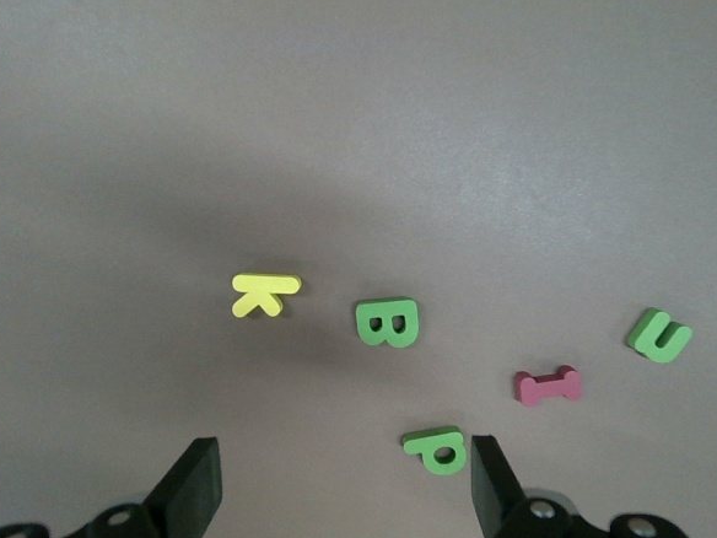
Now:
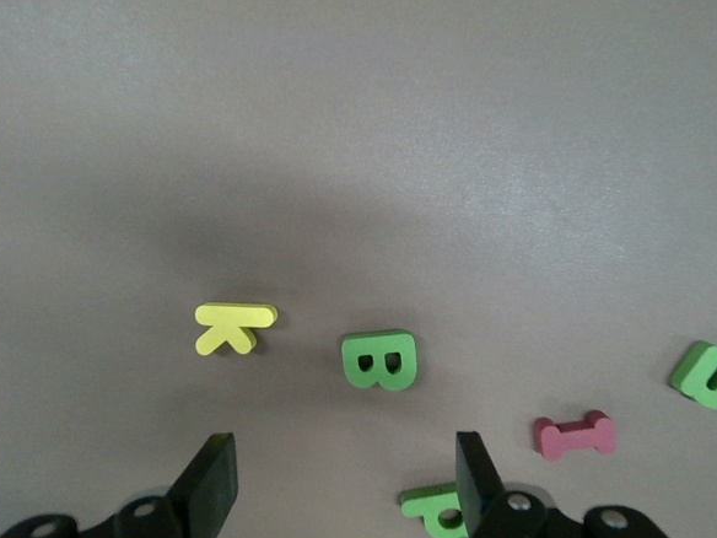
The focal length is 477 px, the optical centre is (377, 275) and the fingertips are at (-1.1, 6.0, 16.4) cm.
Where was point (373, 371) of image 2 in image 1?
[382, 331]
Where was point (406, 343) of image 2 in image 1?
[410, 307]
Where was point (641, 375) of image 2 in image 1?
[603, 335]
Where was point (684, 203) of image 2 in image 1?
[640, 193]
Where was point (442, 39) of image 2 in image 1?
[443, 53]
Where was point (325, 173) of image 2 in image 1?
[343, 165]
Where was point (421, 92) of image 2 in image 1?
[425, 97]
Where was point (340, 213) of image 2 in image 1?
[355, 198]
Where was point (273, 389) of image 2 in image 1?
[296, 347]
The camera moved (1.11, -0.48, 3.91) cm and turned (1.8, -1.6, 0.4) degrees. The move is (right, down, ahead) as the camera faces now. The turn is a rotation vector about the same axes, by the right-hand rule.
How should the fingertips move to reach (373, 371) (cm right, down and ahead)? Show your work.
In image 1: (382, 331)
Lens distortion: small
Corrected for the turn = (382, 331) rotated by (-1.8, 1.6, -0.4) degrees = (396, 346)
Parallax in y = 346 - 371 = -25 px
Pixels from centre = 346 - 275 = 71 px
Depth = (focal length * move down - pixels from centre * move ahead) / parallax = (477 * (-0.48) - 71 * 3.91) / (-25) = (-228.96 - 277.61) / (-25) = -506.57 / (-25) = 20.3 cm
Right of the camera = (x - centre x) * depth / focal length = (373 - 377) * 20.3 / 477 = -0.2 cm
Down from the camera = (y - centre y) * depth / focal length = (371 - 275) * 20.3 / 477 = 4.1 cm
From the fingertips = (right, down, depth) - fingertips = (-0.2, 4.1, 20.3) - (-1.1, 6.0, 16.4) = (0.9, -1.9, 3.9) cm
Between the fingers? no
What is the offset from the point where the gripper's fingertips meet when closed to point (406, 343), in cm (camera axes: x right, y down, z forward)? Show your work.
In image 1: (410, 307)
Lens distortion: small
Corrected for the turn = (410, 307) rotated by (-1.8, 1.6, -0.4) degrees = (424, 322)
Parallax in y = 322 - 343 = -21 px
Pixels from centre = 322 - 275 = 47 px
Depth = (focal length * move down - pixels from centre * move ahead) / parallax = (477 * (-0.48) - 47 * 3.91) / (-21) = (-228.96 - 183.77) / (-21) = -412.73 / (-21) = 19.7 cm
Right of the camera = (x - centre x) * depth / focal length = (406 - 377) * 19.7 / 477 = 1.2 cm
Down from the camera = (y - centre y) * depth / focal length = (343 - 275) * 19.7 / 477 = 2.8 cm
From the fingertips = (right, down, depth) - fingertips = (1.2, 2.8, 19.7) - (-1.1, 6.0, 16.4) = (2.3, -3.2, 3.3) cm
Between the fingers? no
